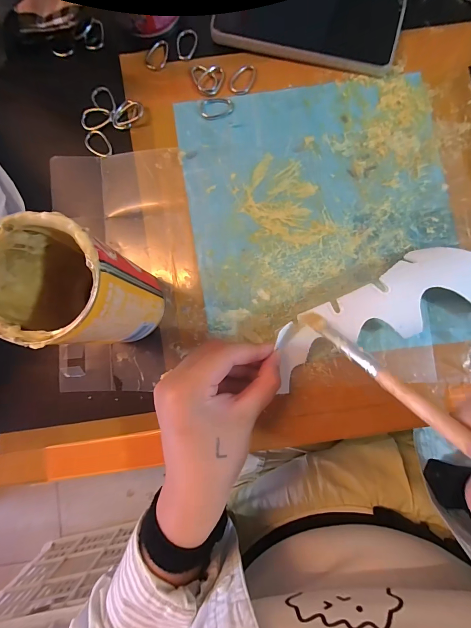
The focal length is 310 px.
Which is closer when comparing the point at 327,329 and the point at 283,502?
the point at 327,329

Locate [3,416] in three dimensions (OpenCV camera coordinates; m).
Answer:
(-0.254, 0.112, 0.338)

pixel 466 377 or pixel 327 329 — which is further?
pixel 466 377

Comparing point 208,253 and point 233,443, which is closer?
point 233,443

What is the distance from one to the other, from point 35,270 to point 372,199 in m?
0.262

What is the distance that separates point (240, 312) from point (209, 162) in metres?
0.135

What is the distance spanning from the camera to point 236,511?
34.9 cm

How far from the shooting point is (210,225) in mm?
267

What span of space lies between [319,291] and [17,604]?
3.526 feet

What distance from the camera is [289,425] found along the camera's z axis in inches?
10.08

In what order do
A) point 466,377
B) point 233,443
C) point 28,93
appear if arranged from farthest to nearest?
point 28,93 → point 466,377 → point 233,443

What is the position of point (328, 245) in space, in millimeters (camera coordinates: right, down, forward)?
(79, -58, 264)

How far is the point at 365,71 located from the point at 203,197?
7.32 inches

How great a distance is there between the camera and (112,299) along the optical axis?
0.161m

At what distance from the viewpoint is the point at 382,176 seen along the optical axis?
26.8cm

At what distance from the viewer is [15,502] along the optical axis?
1.165 metres

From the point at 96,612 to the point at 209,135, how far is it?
40.2 cm

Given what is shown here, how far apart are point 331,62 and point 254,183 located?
134mm

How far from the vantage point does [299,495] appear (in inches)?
12.95

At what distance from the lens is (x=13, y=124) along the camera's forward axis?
0.276 meters

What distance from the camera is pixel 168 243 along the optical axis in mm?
269

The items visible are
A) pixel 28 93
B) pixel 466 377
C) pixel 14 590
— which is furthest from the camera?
pixel 14 590

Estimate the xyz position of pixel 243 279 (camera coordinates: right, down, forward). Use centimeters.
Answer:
(0.7, -2.9, 26.3)
